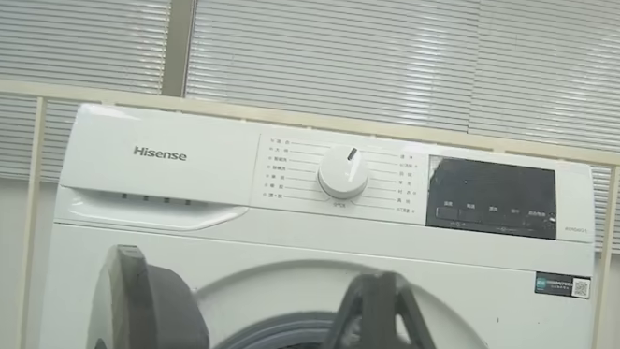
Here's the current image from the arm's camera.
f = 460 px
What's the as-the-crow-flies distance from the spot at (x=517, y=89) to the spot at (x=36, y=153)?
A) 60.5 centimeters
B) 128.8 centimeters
B) 128.8 centimeters

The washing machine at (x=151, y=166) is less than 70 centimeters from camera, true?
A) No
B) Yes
B) Yes

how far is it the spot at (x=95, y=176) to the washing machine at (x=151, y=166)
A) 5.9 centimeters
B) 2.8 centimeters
A) 5.9 centimeters

